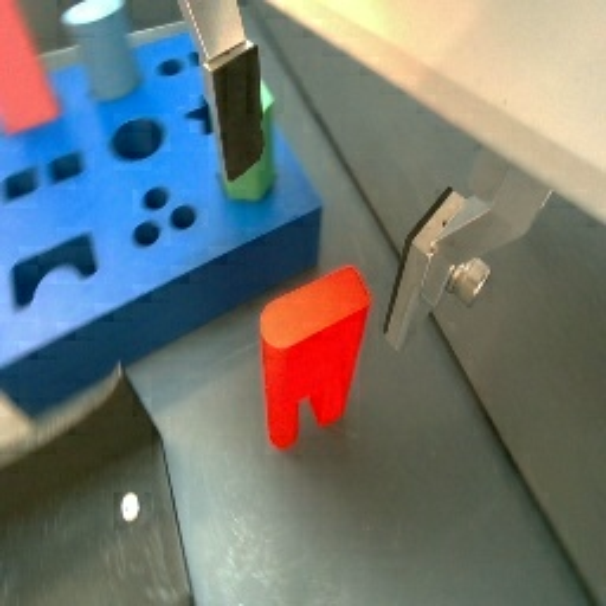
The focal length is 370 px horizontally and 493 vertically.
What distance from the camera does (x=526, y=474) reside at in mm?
229

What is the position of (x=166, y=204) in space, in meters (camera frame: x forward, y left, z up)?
(0.267, 0.094, 0.053)

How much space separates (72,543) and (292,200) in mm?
213

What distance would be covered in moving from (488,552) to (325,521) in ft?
0.321

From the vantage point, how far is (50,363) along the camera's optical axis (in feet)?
0.746

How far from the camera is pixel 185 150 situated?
295mm

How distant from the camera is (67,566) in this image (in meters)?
0.204

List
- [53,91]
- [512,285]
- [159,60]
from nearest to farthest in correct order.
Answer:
[512,285]
[53,91]
[159,60]

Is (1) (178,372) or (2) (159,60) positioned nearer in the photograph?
(1) (178,372)

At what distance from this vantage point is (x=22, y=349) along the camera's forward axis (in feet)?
0.701

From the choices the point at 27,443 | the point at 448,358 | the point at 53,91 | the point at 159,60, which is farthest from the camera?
the point at 159,60

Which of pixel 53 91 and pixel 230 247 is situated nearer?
pixel 230 247

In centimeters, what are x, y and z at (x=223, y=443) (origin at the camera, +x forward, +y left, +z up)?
(24.3, 4.8, -7.0)

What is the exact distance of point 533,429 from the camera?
9.01 inches

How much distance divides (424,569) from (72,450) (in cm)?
20.5

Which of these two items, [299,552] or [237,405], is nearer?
[299,552]

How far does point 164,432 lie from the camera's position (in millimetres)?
245

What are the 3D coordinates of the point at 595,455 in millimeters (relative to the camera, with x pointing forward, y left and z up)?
(207, -170, -65)

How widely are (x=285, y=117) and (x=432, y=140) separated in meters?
0.166

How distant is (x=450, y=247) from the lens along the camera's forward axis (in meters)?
0.103

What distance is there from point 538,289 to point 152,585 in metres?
0.267

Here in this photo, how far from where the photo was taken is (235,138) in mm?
149
